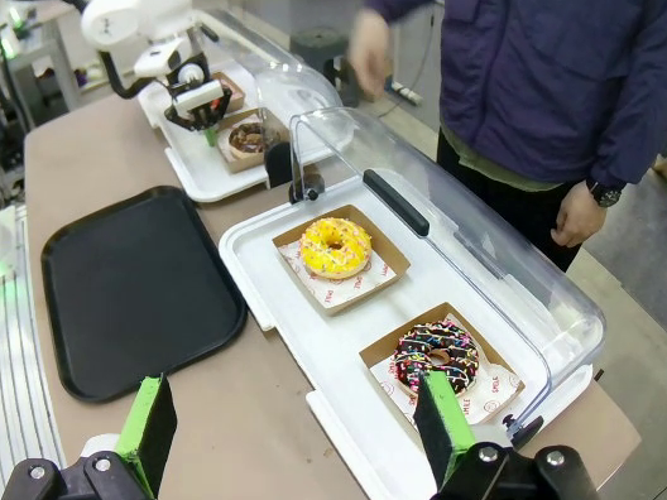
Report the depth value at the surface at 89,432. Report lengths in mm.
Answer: 457 mm
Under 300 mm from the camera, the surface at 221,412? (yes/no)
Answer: no
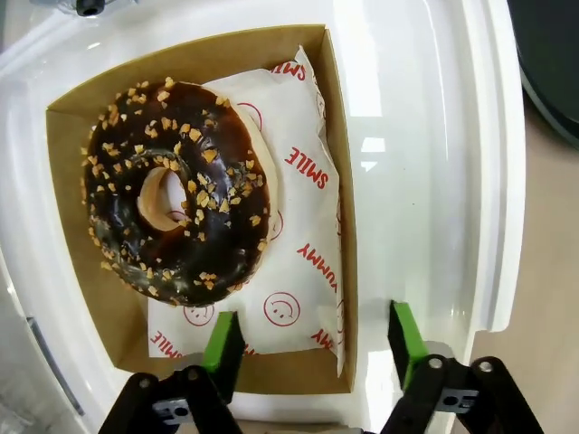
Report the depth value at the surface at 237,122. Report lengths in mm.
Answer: 109 mm
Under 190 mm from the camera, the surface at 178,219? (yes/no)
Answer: yes
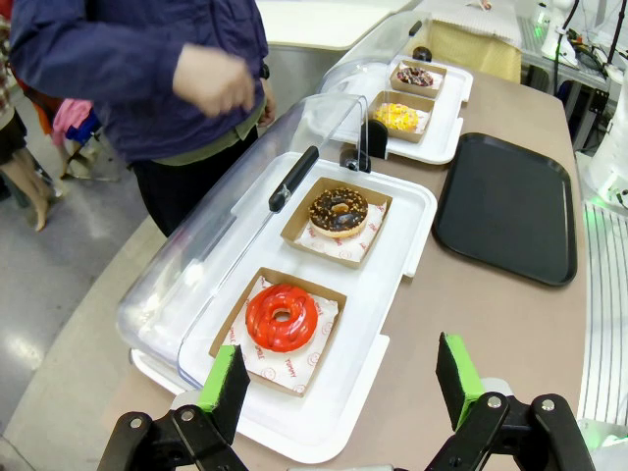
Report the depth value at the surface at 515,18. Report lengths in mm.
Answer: 1359 mm
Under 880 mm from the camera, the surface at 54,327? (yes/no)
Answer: no
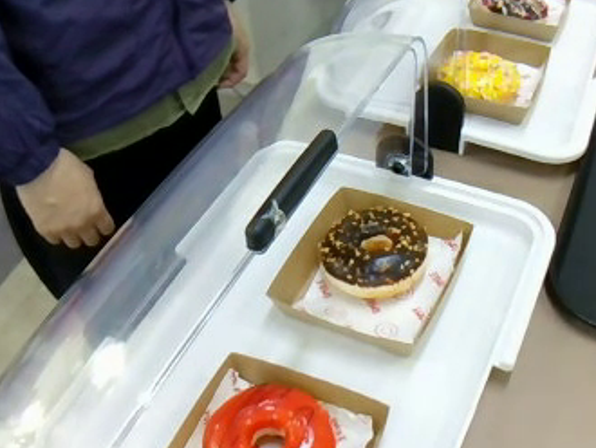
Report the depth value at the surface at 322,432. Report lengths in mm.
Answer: 428 mm
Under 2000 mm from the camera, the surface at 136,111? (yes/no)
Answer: yes
